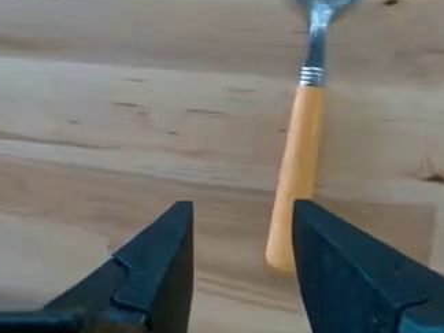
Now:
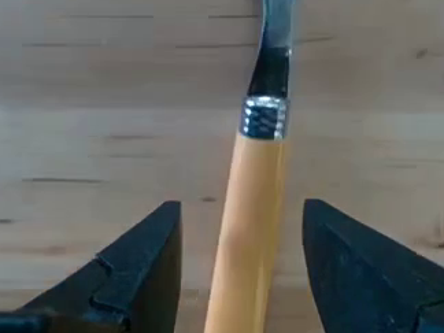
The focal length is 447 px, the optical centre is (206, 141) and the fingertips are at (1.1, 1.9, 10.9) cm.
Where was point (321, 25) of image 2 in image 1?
[343, 38]
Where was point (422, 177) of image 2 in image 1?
[406, 128]
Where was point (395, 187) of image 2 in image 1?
[389, 133]
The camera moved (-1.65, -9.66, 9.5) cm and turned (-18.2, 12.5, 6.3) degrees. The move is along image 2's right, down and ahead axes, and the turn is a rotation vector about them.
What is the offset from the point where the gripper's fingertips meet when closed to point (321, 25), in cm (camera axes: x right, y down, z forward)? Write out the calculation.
Match in image 1: (343, 38)
Lens distortion: small
With the camera's turn undone = (343, 38) rotated by (18.2, -12.5, -6.3) degrees = (231, -132)
Disparity in y = -132 − 25 = -157 px
Pixels from centre = -132 − 141 = -273 px
Depth = (focal length × move down − pixels from centre × move ahead) ÷ disparity = (447 × (-9.66) − (-273) × 9.5) ÷ (-157) = (-4318.02 − (-2593.5)) ÷ (-157) = -1724.52 ÷ (-157) = 11.0 cm
Right of the camera = (x − centre x) × depth ÷ focal length = (321 − 206) × 11.0 ÷ 447 = 2.8 cm
Down from the camera = (y − centre y) × depth ÷ focal length = (25 − 141) × 11.0 ÷ 447 = -2.9 cm
From the fingertips = (right, down, depth) − fingertips = (2.8, -2.9, 11.0) − (1.1, 1.9, 10.9) = (1.7, -4.8, 0.1) cm
Between the fingers? no
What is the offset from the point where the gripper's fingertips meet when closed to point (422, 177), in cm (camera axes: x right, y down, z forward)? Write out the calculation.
Match in image 1: (406, 128)
Lens distortion: small
With the camera's turn undone = (406, 128) rotated by (18.2, -12.5, -6.3) degrees = (296, -32)
Disparity in y = -32 − 177 = -209 px
Pixels from centre = -32 − 141 = -173 px
Depth = (focal length × move down − pixels from centre × move ahead) ÷ disparity = (447 × (-9.66) − (-173) × 9.5) ÷ (-209) = (-4318.02 − (-1643.5)) ÷ (-209) = -2674.52 ÷ (-209) = 12.8 cm
Right of the camera = (x − centre x) × depth ÷ focal length = (422 − 206) × 12.8 ÷ 447 = 6.2 cm
Down from the camera = (y − centre y) × depth ÷ focal length = (177 − 141) × 12.8 ÷ 447 = 1.0 cm
From the fingertips = (right, down, depth) − fingertips = (6.2, 1.0, 12.8) − (1.1, 1.9, 10.9) = (5.1, -0.9, 1.9) cm
Between the fingers? no
